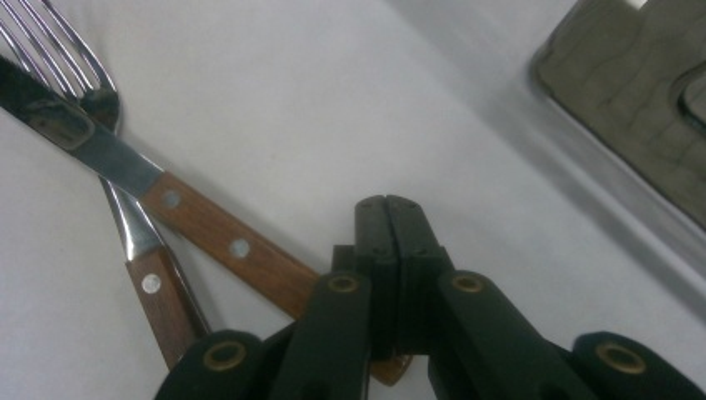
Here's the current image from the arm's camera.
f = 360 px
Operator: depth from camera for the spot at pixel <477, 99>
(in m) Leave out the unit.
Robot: 0.131
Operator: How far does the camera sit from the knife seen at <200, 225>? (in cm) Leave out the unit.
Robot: 11.3
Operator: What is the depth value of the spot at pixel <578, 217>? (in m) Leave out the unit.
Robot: 0.123
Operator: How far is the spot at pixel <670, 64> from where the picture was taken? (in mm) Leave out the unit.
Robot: 89
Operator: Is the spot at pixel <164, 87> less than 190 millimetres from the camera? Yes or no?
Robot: yes
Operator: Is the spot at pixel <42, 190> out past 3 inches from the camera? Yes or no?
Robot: yes
